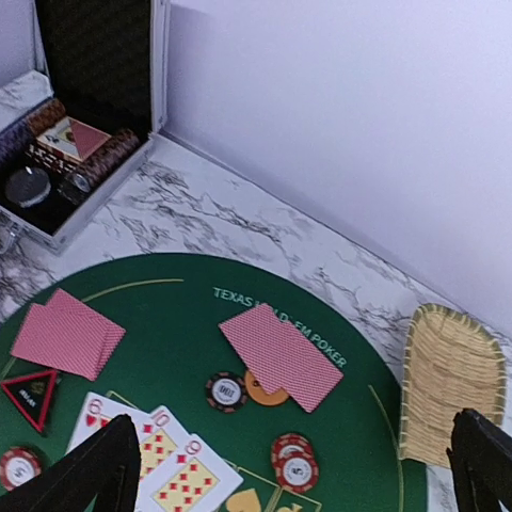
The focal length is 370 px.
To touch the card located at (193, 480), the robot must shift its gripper 8.8 centimetres left, 21.2 centimetres down and 9.8 centimetres forward.
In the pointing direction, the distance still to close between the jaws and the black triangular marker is 11.5 centimetres.
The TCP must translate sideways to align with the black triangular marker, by 23.6 centimetres left.
